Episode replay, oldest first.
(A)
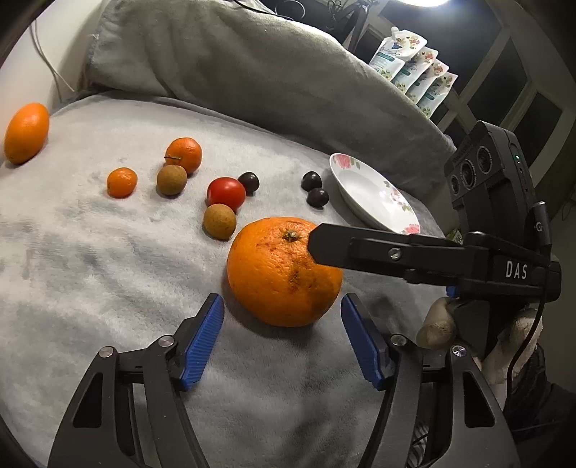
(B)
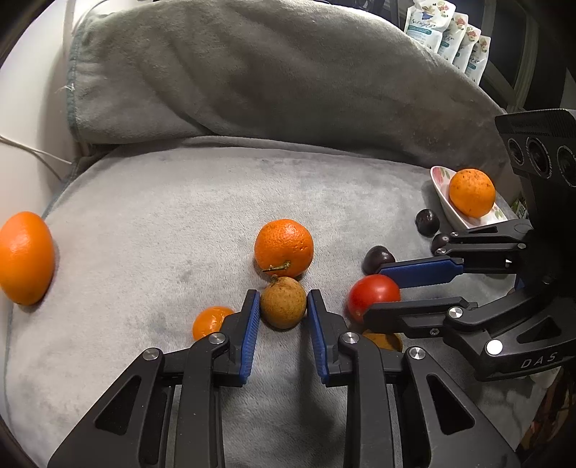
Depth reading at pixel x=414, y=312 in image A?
It's roughly 212 millimetres from the lens.
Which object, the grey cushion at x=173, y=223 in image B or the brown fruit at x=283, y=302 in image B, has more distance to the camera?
The grey cushion is farther.
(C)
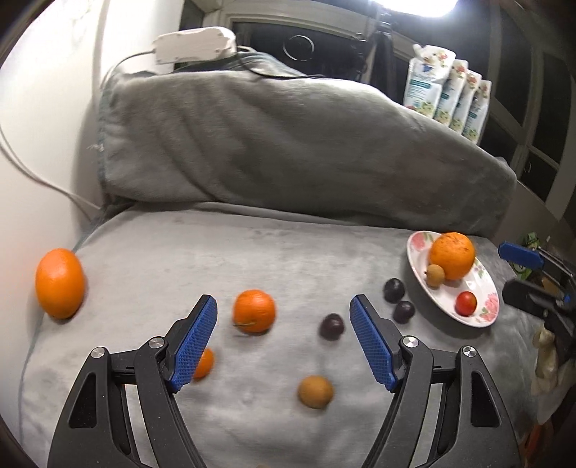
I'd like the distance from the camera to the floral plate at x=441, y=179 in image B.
Roughly 244 millimetres.
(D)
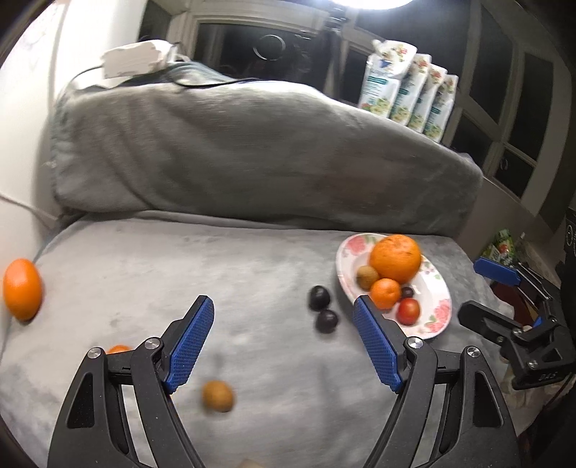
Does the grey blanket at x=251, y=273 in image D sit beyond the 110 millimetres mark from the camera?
yes
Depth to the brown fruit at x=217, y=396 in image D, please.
Looks like 129 millimetres.
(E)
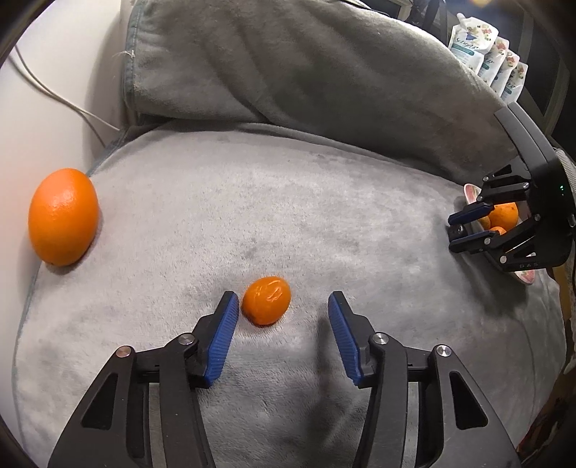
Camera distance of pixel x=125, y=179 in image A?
Close to 138 millimetres.
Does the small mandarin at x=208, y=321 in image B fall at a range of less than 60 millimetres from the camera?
no
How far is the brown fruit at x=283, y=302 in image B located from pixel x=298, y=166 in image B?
Estimated: 160 millimetres.
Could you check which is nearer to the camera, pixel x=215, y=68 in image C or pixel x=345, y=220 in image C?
Looks like pixel x=215, y=68 in image C.
